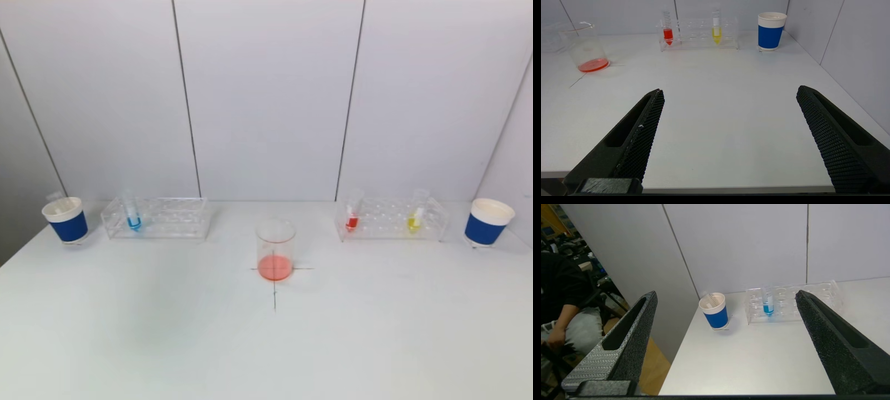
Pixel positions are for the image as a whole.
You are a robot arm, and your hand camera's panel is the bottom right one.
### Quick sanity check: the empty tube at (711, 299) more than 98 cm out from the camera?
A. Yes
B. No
B

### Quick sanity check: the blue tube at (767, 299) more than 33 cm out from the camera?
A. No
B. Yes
B

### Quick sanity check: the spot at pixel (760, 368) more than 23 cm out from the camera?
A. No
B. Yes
B

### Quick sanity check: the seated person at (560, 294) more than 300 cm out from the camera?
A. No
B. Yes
A

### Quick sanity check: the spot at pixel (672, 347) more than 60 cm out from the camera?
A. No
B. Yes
B

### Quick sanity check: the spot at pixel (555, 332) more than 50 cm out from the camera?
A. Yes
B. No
A

